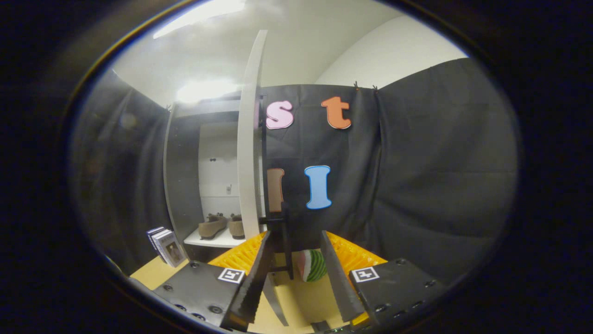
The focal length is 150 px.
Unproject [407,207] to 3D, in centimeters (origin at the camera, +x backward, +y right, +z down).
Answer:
(-69.8, 62.0, 22.9)

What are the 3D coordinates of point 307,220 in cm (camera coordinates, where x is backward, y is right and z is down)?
(-99.4, 5.3, 37.3)

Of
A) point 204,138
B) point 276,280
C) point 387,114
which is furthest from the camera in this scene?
point 387,114

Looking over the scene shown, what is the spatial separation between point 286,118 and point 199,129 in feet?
1.811

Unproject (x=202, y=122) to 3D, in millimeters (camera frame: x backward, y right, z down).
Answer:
(-612, -491, -293)

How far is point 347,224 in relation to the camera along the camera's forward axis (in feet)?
3.292

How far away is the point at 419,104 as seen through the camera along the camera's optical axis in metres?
0.596

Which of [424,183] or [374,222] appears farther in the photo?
[374,222]

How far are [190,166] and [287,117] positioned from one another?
2.242 feet

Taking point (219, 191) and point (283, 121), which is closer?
point (219, 191)

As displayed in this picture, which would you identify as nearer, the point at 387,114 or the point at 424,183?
the point at 424,183

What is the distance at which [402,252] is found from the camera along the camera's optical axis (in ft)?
2.103

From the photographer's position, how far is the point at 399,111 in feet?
2.525

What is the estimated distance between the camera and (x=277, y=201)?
3.161ft

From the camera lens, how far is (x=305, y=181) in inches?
38.32

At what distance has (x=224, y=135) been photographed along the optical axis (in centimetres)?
73.2

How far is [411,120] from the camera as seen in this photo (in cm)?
68.9

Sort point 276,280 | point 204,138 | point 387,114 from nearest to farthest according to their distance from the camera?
point 276,280
point 204,138
point 387,114

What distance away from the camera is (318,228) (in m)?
1.002

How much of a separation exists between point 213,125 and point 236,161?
277mm

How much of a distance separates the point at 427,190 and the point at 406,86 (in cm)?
76.8

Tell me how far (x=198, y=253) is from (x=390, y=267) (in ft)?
2.585

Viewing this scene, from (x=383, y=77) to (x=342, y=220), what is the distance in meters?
1.345
